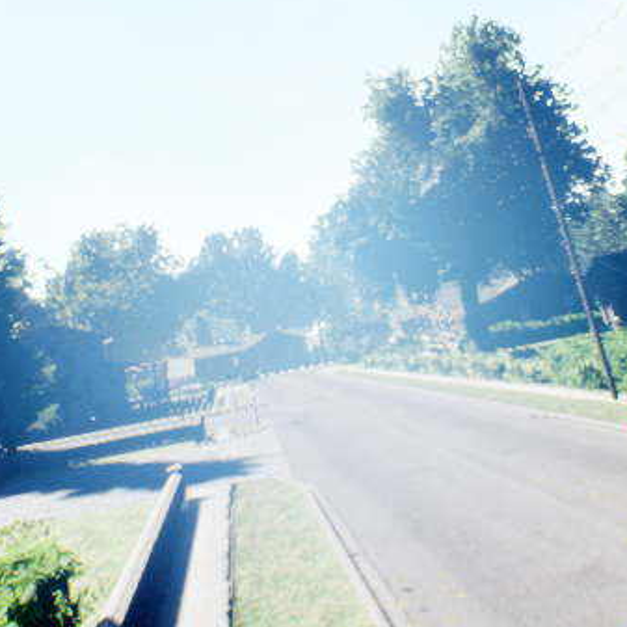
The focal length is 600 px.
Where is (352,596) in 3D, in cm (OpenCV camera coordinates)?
(50, 406, 980)

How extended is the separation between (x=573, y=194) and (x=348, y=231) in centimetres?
2251

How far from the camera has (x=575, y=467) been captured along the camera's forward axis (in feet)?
49.2

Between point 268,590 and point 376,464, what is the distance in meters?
8.70

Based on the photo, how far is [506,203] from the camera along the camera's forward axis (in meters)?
40.6

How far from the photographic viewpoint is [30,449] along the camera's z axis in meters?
42.5

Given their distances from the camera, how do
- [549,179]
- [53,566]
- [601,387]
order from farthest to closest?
[601,387] > [549,179] > [53,566]

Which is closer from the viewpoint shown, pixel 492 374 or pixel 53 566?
pixel 53 566

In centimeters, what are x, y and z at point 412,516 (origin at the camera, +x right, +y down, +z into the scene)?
(194, 402, 1349)

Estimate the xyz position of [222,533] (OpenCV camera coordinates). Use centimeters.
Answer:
(-212, 472, 1417)

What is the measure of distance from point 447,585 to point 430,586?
9.7 inches

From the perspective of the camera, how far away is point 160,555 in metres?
12.5

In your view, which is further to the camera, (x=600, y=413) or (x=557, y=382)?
(x=557, y=382)

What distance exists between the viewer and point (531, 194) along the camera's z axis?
43.3 metres

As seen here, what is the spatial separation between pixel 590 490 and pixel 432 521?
3.24 metres

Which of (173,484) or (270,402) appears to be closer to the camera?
(173,484)

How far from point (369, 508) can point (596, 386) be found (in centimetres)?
1560

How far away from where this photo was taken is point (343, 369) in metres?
70.6

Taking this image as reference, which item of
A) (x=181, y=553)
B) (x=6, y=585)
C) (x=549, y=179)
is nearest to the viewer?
(x=6, y=585)

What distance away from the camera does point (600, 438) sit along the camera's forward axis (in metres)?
17.5

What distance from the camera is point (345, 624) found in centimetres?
897

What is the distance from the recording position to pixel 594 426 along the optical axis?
19019 millimetres

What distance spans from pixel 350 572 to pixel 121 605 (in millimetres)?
3754
